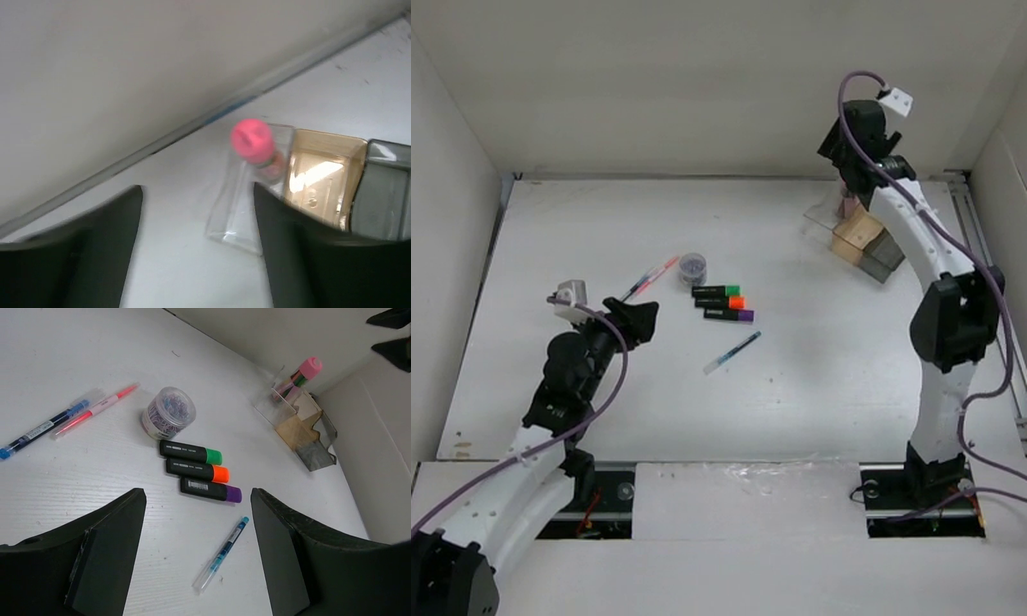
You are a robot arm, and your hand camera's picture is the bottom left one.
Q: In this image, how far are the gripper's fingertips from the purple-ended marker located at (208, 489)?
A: 21.2 cm
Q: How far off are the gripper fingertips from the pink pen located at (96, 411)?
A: 22.1 cm
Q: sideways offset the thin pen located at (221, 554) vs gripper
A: 2.5 cm to the right
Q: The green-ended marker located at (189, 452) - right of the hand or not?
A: no
